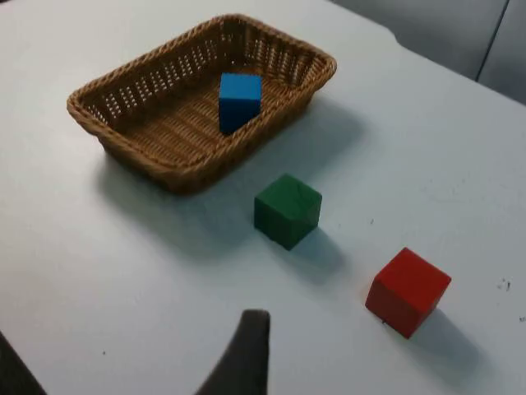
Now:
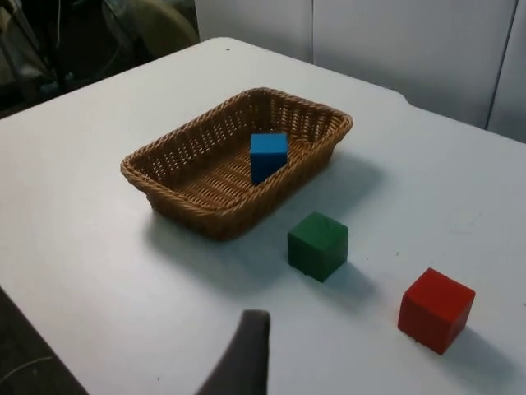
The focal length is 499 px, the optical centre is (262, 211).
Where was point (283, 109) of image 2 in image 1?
[259, 43]
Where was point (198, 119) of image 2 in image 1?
[161, 49]
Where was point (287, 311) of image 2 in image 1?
[249, 282]
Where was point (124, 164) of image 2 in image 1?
[71, 101]
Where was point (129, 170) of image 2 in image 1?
[77, 110]
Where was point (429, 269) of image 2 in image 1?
[404, 249]
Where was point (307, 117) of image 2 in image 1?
[286, 54]
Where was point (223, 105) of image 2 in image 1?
[190, 33]
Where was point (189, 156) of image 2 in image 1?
[149, 92]
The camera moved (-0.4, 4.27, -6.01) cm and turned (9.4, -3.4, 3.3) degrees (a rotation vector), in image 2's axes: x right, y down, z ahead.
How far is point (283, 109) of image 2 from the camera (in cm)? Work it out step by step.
Same point in image 1: (259, 43)
Lens distortion: small
Without the rotation = (259, 43) rotated by (-9.4, 3.4, -3.3) degrees = (281, 130)
Shift in y = 130 − 109 = 21 px
Pixels from centre = 130 − 211 = -81 px
Depth = (focal length × move down − pixels from centre × move ahead) / shift = (499 × 4.27 − (-81) × (-6.01)) / 21 = (2130.73 − 486.81) / 21 = 1643.92 / 21 = 78.3 cm
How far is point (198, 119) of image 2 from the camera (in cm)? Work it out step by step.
Same point in image 1: (161, 49)
Lens distortion: small
Without the rotation = (161, 49) rotated by (-9.4, 3.4, -3.3) degrees = (188, 142)
Shift in y = 142 − 119 = 23 px
Pixels from centre = 142 − 211 = -69 px
Depth = (focal length × move down − pixels from centre × move ahead) / shift = (499 × 4.27 − (-69) × (-6.01)) / 23 = (2130.73 − 414.69) / 23 = 1716.04 / 23 = 74.6 cm
